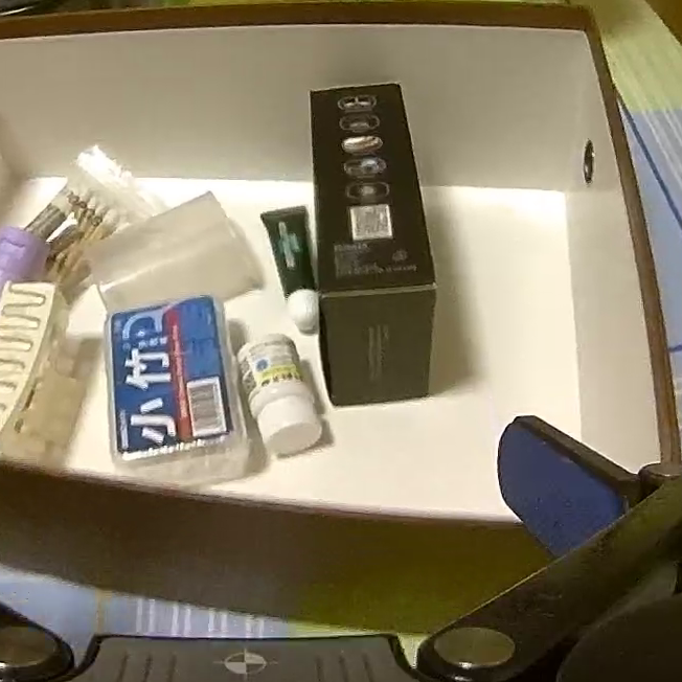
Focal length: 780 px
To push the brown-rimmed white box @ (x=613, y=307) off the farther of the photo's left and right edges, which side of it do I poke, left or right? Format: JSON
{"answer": "right"}
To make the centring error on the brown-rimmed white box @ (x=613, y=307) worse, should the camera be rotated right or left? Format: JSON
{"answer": "left"}
